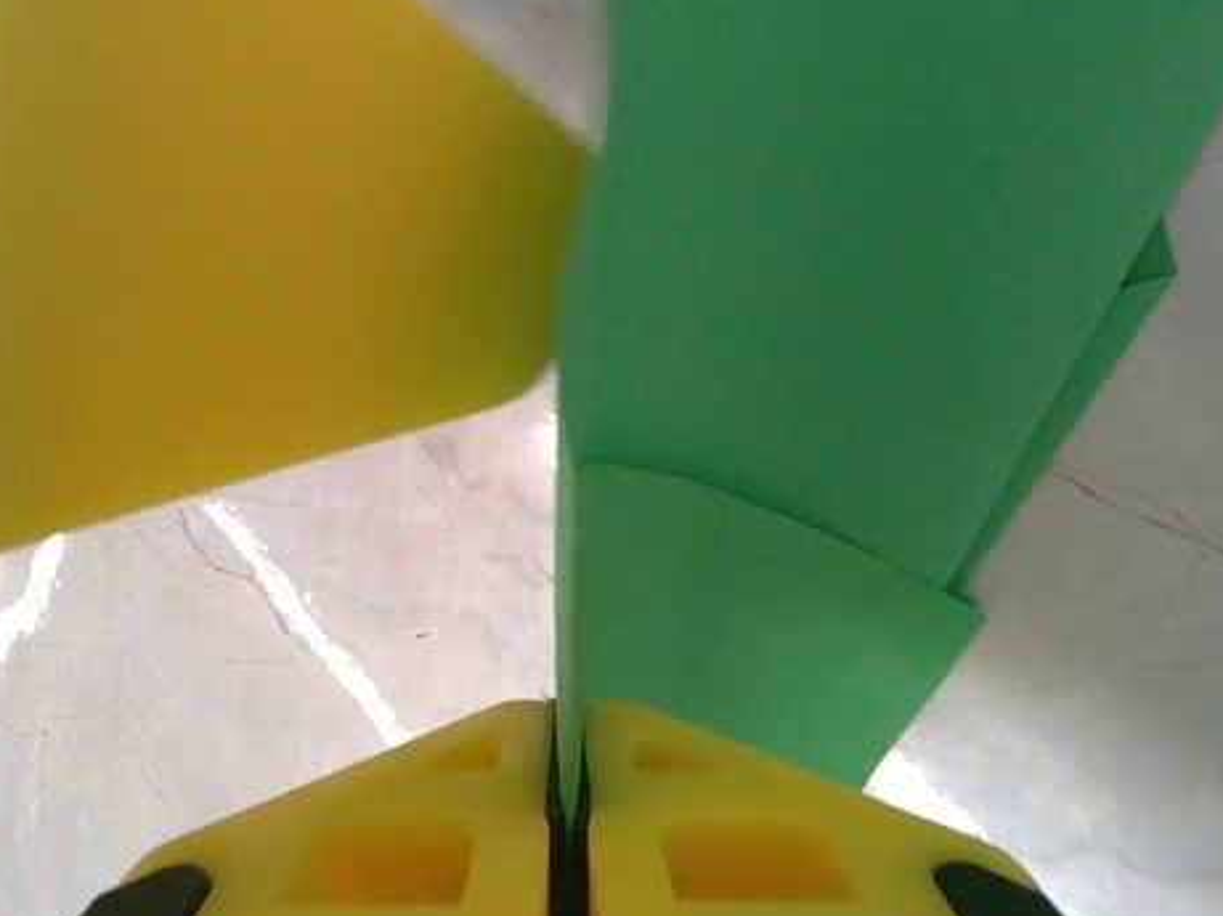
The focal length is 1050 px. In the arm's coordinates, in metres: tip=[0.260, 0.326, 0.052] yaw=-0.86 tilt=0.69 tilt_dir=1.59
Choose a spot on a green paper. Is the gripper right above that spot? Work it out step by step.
Green paper: pixel (752, 625)
Spot straight below the gripper: (725, 652)
Gap right in the image: about 0.003 m
Gap up in the image: about 0.003 m
Image right, in the arm's axes = (cos(yaw), sin(yaw)) = (cos(-0.86), sin(-0.86)) = (0.652, -0.758)
Image up, in the arm's axes = (-sin(yaw), cos(yaw)) = (0.758, 0.652)
Move = gap right * image right + gap up * image up = 0.003 * (0.652, -0.758) + 0.003 * (0.758, 0.652) = (0.004, 0.000) m
New position = tip + move = (0.260, 0.326) + (0.004, 0.000) = (0.264, 0.326) m
Distance to move = sqrt(0.004^2 + 0.000^2) = 0.004 m
Lined up (within 0.02 m)? 0.004 < 0.02, so yes
